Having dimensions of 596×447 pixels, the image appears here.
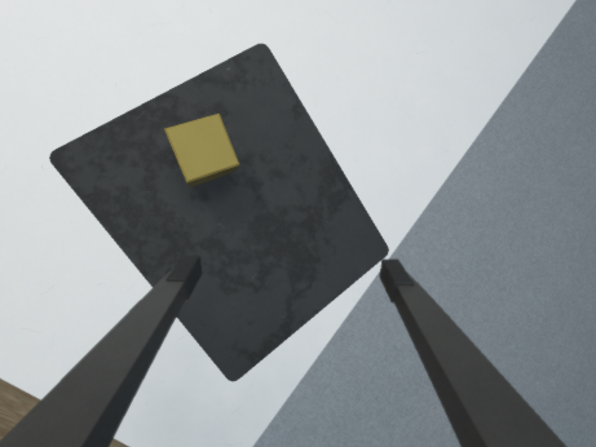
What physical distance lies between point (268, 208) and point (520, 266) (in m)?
1.514

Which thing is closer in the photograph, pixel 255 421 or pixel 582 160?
pixel 255 421

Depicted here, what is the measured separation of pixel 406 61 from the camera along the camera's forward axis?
1.025ft

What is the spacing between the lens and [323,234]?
0.292 metres

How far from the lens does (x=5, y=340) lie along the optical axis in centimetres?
21.7

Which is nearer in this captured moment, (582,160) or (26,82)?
(26,82)

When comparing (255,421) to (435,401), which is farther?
(435,401)

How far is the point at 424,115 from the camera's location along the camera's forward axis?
32.3cm

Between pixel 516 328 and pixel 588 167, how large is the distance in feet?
3.016

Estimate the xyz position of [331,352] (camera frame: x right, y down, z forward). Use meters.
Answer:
(0.124, 0.478, 1.051)

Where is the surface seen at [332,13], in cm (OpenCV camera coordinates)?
(3.6, -21.8, 28.4)

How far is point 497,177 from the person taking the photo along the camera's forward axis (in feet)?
4.126

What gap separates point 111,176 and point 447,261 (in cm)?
126.3

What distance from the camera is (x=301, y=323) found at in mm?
289

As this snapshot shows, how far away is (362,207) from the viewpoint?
0.996ft

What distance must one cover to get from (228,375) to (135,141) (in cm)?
22.9

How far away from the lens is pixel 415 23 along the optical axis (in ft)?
1.030
